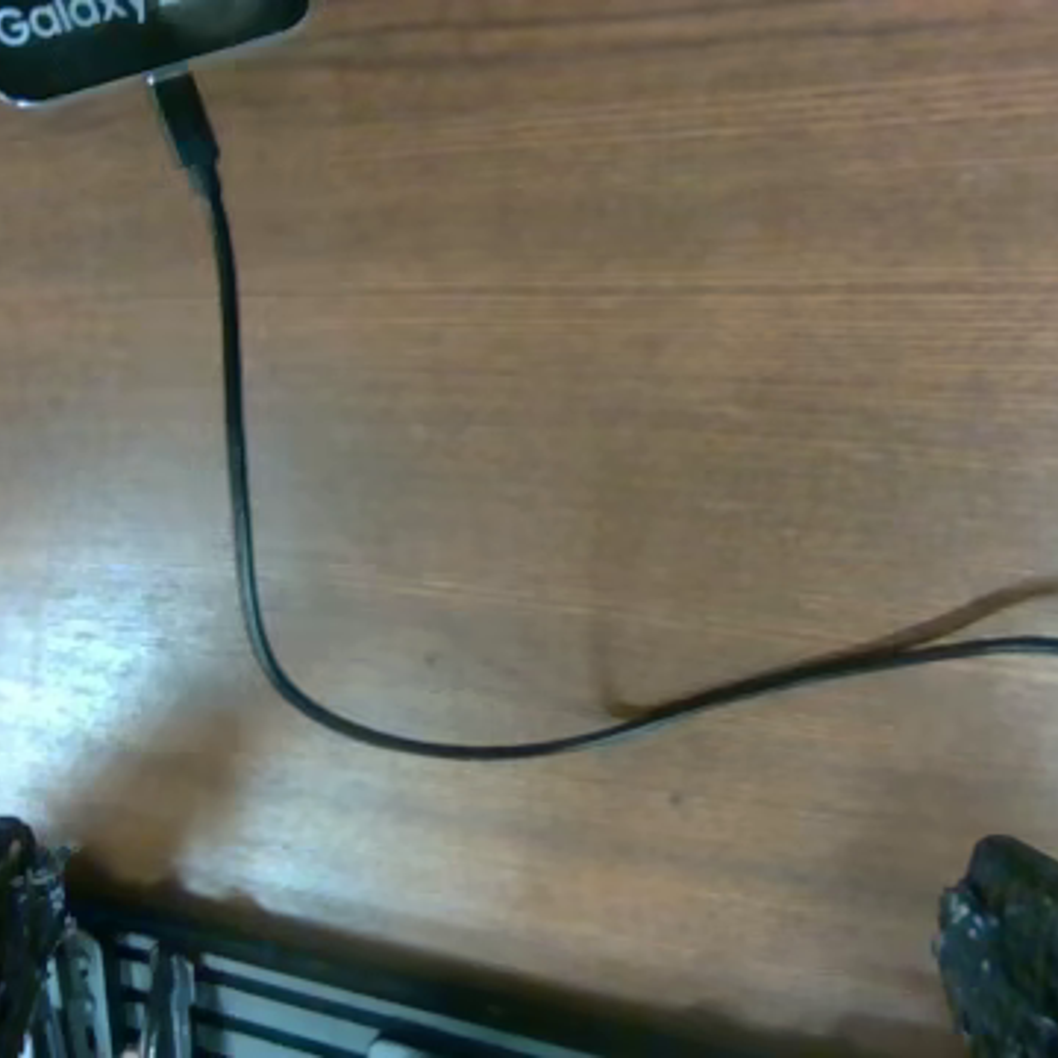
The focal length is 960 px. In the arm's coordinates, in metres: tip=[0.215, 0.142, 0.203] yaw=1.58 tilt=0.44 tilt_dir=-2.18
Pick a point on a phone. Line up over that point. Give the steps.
Phone: at (57, 48)
Where the gripper would land: (763, 526)
Error right in the image ≈ -0.135 m
Error up in the image ≈ 0.114 m
Image right, in the arm's axes = (cos(yaw), sin(yaw)) = (cos(1.58), sin(1.58)) = (-0.009, 1.000)
Image up, in the arm's axes = (-sin(yaw), cos(yaw)) = (-1.000, -0.009)
Move = error right * image right + error up * image up = -0.135 * (-0.009, 1.000) + 0.114 * (-1.000, -0.009) = (-0.113, -0.136) m
Target = tip + move = (0.215, 0.142) + (-0.113, -0.136) = (0.102, 0.006) m
Distance to move = sqrt((-0.113)^2 + (-0.136)^2) = 0.177 m
Lined up already (within 0.02 m)? 0.177 >= 0.02, so no
